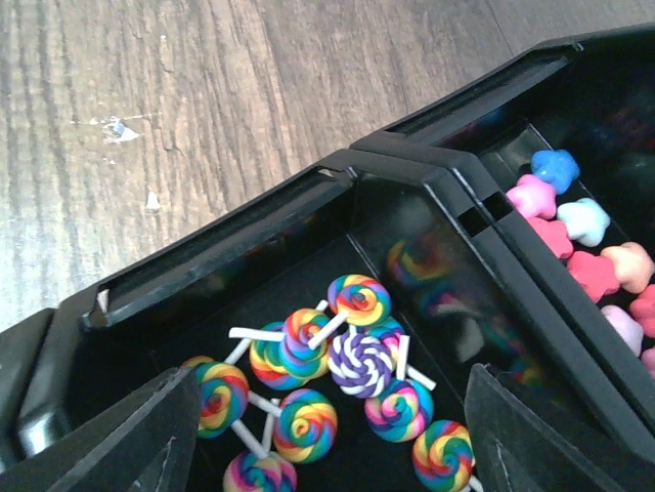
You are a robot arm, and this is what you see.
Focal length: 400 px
**How far into the scene is the rainbow lollipop at (305,427), counting from the camera? No need to be exact. Answer in a sentence.**
It's 15 cm away.

**Width across the rainbow lollipop at (305,427), please. No need to be exact. Answer in a sentence.**
My estimate is 2 cm.

**The black divided tray at (578,96) is how far from the camera? No need to be exact. Tell me briefly.**
About 19 cm from the camera.

